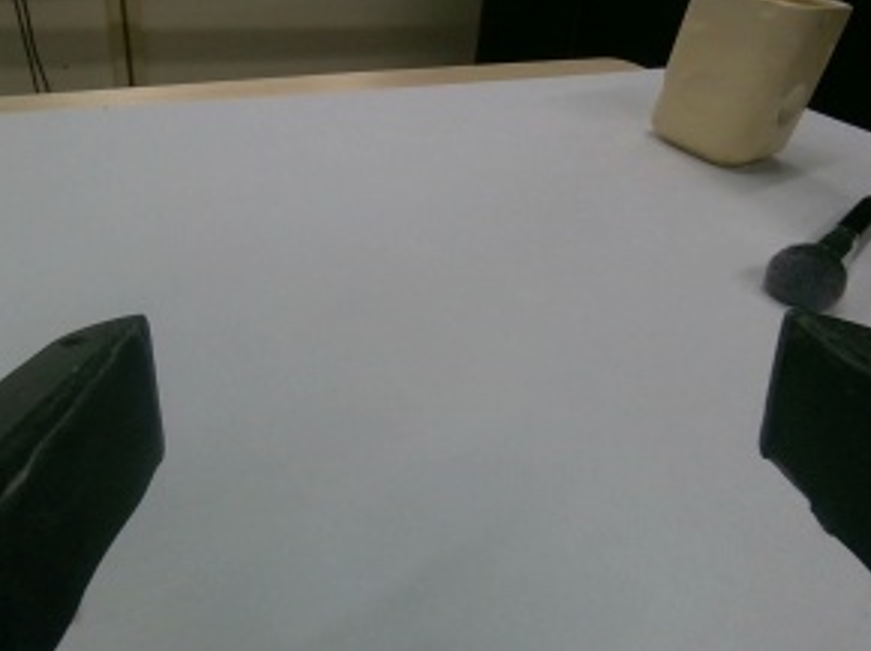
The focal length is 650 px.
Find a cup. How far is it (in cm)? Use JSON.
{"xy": [761, 31], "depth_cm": 40.7}
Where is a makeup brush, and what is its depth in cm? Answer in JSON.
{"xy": [806, 280], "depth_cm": 30.8}
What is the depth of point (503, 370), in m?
0.249
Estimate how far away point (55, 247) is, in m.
0.279
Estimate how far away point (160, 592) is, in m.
0.163
